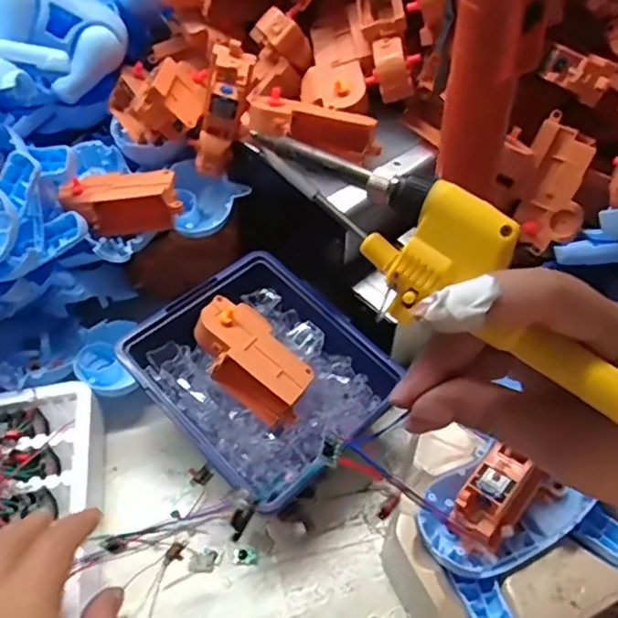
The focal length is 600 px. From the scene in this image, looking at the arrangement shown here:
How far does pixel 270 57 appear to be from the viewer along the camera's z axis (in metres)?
0.476

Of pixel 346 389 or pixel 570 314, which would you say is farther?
pixel 346 389

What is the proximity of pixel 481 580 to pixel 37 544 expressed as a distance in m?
0.244

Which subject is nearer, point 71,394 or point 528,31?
point 528,31

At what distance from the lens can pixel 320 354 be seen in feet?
1.512

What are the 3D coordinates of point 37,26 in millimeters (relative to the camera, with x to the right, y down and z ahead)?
(-210, -218, 466)

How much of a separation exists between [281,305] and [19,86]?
24.5 cm

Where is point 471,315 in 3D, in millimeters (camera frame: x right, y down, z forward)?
(53, 2, 197)

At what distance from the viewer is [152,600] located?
384 millimetres

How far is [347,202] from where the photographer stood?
0.438m

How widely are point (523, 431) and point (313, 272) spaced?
13.00 inches

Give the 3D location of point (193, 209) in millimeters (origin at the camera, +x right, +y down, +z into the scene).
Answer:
(-97, -83, 506)

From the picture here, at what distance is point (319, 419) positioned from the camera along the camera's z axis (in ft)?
1.427

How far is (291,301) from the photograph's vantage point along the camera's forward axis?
18.61 inches

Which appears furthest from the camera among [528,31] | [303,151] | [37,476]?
[37,476]

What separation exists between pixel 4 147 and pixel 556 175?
1.341 feet

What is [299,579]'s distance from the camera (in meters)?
0.388

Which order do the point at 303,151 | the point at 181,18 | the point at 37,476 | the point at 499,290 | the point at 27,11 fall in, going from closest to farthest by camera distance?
the point at 499,290, the point at 303,151, the point at 37,476, the point at 27,11, the point at 181,18

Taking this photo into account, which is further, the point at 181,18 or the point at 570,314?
the point at 181,18

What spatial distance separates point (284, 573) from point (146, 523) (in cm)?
10.2

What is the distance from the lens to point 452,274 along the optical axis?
214 millimetres

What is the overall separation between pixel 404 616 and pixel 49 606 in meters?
0.219

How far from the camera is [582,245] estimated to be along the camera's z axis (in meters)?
0.448
